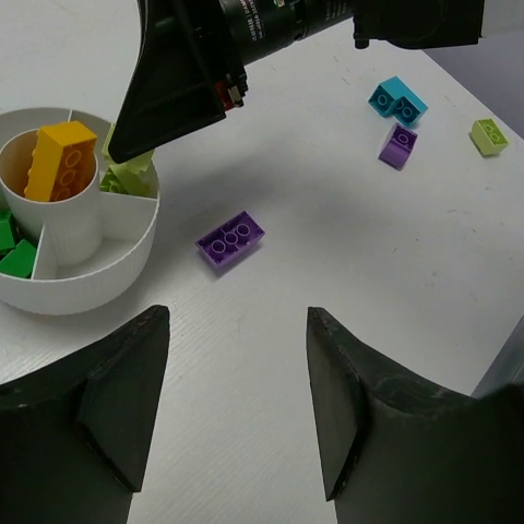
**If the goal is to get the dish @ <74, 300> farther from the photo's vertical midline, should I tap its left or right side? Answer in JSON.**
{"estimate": "right"}

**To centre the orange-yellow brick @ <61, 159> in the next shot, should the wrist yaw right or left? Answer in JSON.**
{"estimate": "left"}

